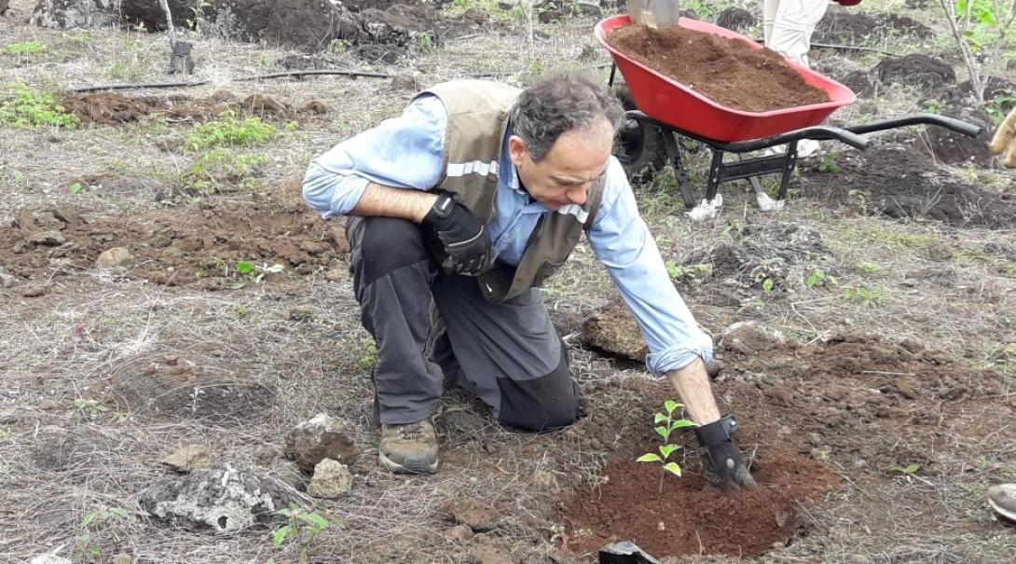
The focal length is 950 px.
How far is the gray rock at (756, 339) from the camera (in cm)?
377.1
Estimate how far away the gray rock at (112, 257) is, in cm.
425.4
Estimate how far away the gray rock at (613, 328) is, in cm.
368.4
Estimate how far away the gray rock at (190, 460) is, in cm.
278.5
